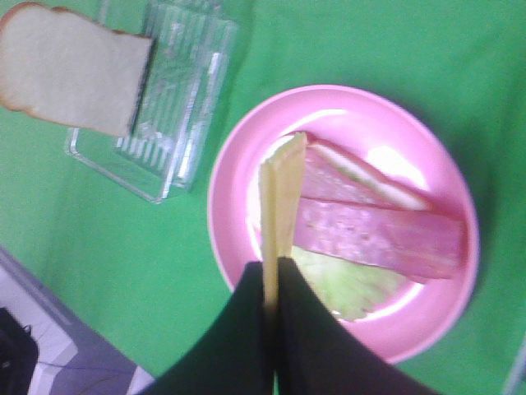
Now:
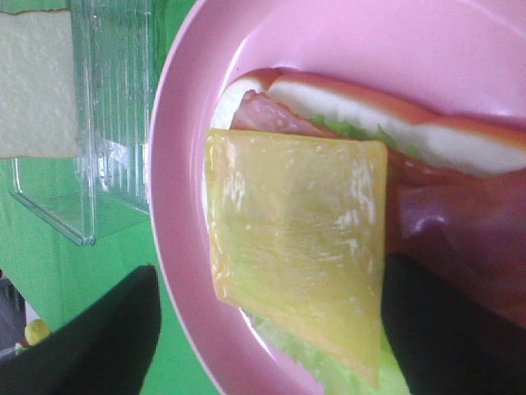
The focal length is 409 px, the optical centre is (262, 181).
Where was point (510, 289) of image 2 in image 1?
[404, 253]
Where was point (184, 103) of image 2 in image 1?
[249, 134]
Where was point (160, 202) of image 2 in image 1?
[216, 187]
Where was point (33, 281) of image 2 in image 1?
[13, 223]
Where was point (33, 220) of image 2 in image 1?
[33, 172]
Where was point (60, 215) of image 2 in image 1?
[122, 179]
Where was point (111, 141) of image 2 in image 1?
[160, 134]
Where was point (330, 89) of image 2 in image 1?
[344, 156]
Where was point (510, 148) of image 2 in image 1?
[414, 201]
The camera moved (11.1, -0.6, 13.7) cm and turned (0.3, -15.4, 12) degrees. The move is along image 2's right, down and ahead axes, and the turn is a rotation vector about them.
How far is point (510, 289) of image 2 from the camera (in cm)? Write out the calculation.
In image 1: (404, 253)
Lens distortion: small
With the camera's turn undone = (404, 253) rotated by (-0.3, 15.4, -12) degrees = (558, 218)
Disparity in y = 218 - 289 = -71 px
Pixels from centre = 218 - 181 = 37 px
Depth = (focal length × move down - pixels from centre × move ahead) / disparity = (409 × (-0.6) - 37 × 13.7) / (-71) = (-245.4 - 506.9) / (-71) = -752.3 / (-71) = 10.6 cm
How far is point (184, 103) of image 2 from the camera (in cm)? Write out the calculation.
In image 1: (249, 134)
Lens distortion: small
With the camera's turn undone = (249, 134) rotated by (-0.3, 15.4, -12) degrees = (350, 127)
Disparity in x = 350 - 184 = 166 px
Pixels from centre = 350 - 262 = 88 px
Depth = (focal length × move right - pixels from centre × move ahead) / disparity = (409 × 11.1 - 88 × 13.7) / 166 = (4539.9 - 1205.6) / 166 = 3334.3 / 166 = 20.1 cm
